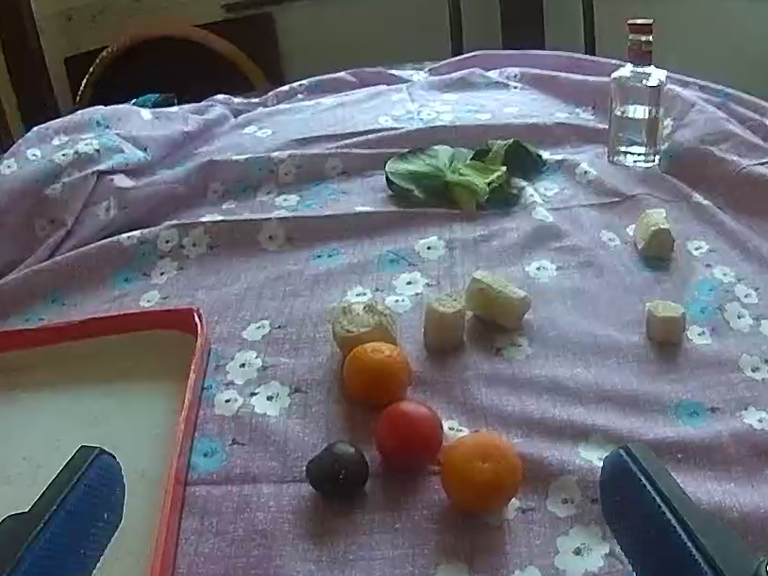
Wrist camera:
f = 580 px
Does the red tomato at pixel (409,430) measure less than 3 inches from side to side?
Yes
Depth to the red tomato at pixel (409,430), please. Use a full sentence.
The red tomato at pixel (409,430) is at a depth of 10.3 inches.
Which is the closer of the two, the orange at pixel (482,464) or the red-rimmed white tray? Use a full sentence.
Out of the orange at pixel (482,464) and the red-rimmed white tray, closest to the camera is the orange.
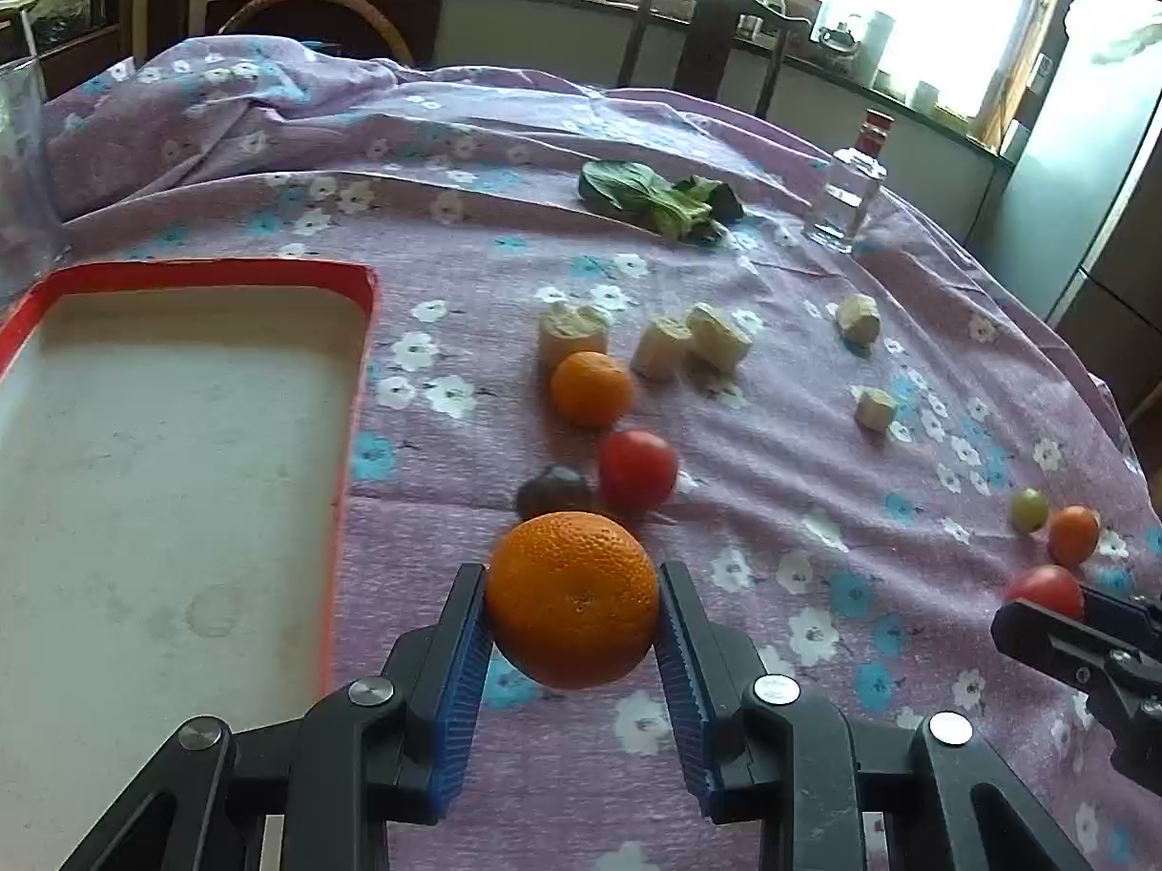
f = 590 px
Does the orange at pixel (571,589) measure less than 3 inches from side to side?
Yes
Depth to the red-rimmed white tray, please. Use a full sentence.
The red-rimmed white tray is at a depth of 6.5 inches.
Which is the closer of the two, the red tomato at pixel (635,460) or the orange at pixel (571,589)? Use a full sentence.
Out of the red tomato at pixel (635,460) and the orange at pixel (571,589), closest to the camera is the orange.
